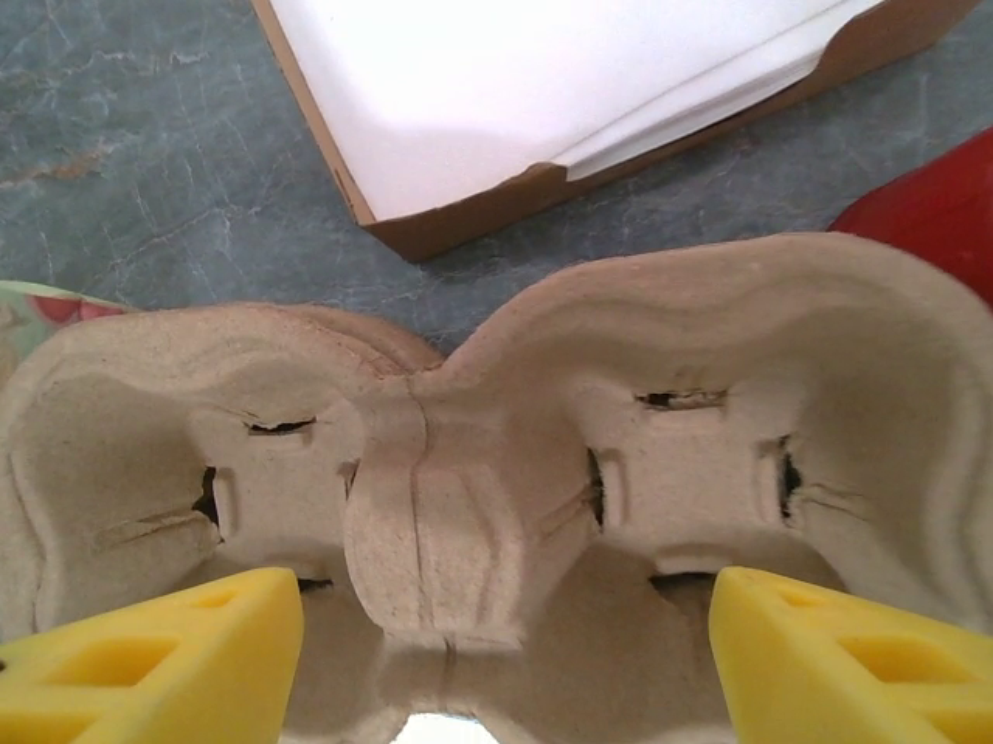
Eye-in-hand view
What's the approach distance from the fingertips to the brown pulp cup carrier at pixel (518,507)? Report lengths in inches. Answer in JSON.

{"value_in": 1.0}

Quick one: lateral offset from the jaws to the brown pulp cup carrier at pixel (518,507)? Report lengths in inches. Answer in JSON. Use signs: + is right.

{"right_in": 0.1}

